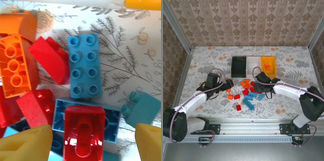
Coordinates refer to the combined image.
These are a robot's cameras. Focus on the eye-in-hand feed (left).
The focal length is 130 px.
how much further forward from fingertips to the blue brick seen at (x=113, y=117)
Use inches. approximately 1.1 in
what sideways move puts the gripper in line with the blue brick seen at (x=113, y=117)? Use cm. right by 1.9 cm
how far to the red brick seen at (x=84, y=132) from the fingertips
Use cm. approximately 1.3 cm
